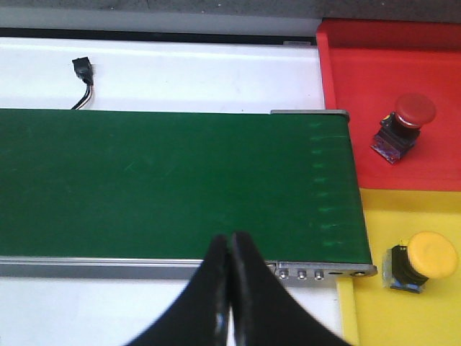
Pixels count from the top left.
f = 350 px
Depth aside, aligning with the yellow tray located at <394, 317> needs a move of one hundred forty-seven millimetres right and one hundred seventy-three millimetres down.
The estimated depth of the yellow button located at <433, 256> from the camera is two hundred seventy-six millimetres.
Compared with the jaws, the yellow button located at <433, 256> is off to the right.
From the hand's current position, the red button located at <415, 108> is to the right.
